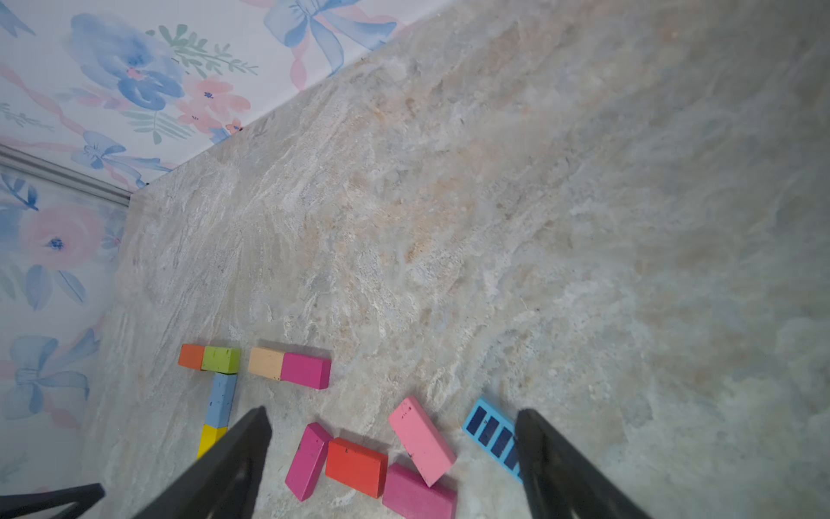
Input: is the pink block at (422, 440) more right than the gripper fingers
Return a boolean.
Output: True
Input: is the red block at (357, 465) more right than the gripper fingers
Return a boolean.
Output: False
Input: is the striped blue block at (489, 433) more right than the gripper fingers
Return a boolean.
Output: True
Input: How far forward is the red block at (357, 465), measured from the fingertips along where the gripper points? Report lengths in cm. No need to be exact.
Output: 10
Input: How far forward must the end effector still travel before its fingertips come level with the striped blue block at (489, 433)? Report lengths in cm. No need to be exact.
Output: 9
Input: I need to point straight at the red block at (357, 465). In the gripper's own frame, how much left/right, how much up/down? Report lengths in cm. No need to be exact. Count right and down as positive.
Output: [-4, 20]
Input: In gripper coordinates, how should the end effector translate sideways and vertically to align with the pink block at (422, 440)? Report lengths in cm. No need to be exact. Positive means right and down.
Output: [2, 16]
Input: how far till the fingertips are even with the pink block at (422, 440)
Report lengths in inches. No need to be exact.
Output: 4
